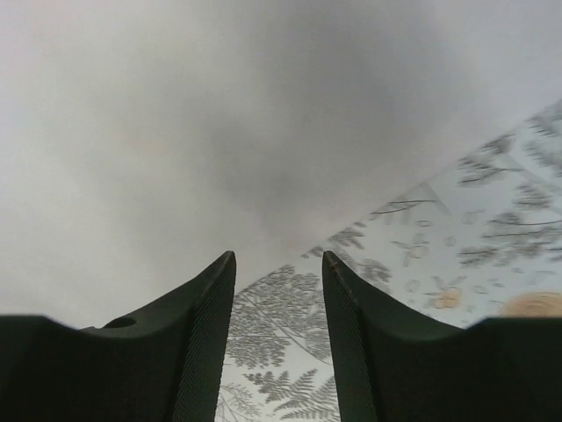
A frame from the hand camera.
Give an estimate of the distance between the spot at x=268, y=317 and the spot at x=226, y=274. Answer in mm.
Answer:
Roughly 104 mm.
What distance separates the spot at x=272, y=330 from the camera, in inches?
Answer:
Somewhere near 8.8 in.
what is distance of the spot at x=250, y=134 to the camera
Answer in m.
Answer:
It's about 0.152 m away.
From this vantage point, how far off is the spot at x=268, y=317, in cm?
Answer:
Approximately 21.7 cm.
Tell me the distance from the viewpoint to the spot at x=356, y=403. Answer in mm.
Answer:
That's 82 mm.
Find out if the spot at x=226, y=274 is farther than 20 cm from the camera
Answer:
No
